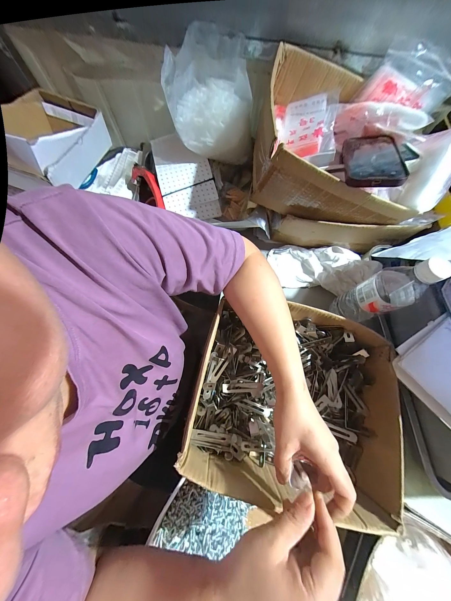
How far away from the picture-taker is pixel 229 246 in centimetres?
28.0

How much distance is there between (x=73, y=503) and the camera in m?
0.204

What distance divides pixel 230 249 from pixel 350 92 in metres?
0.466

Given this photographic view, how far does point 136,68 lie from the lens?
1.358 feet

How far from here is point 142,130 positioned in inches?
21.65

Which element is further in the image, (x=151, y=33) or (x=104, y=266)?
(x=151, y=33)

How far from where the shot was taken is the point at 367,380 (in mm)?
345

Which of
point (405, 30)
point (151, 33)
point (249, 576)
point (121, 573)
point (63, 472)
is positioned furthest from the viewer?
point (405, 30)

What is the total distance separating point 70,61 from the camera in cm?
43.4

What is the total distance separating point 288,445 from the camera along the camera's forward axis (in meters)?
0.229

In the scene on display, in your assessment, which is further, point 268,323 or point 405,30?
point 405,30

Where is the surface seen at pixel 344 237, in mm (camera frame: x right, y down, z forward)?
(277, -146, 456)

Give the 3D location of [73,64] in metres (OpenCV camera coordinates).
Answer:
(-0.339, -0.526, 0.437)

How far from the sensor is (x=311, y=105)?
37.8cm

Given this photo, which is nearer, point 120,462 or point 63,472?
point 63,472

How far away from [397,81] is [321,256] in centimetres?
33.2

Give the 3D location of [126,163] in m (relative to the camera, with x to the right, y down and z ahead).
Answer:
(-0.273, -0.378, 0.542)

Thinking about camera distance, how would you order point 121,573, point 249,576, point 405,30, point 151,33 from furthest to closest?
1. point 405,30
2. point 151,33
3. point 121,573
4. point 249,576

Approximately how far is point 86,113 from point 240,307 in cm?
63.6

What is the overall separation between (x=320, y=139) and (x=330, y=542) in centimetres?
54.1

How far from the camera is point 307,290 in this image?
49.8 centimetres

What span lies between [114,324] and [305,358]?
1.016ft

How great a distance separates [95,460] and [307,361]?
33.0 cm
